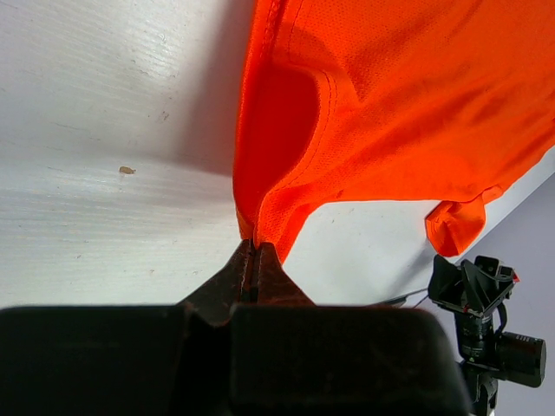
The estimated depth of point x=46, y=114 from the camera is 11 centimeters.
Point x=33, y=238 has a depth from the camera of 15 centimeters.
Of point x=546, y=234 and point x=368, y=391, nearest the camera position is point x=368, y=391.
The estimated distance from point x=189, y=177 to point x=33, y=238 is 7 centimeters.
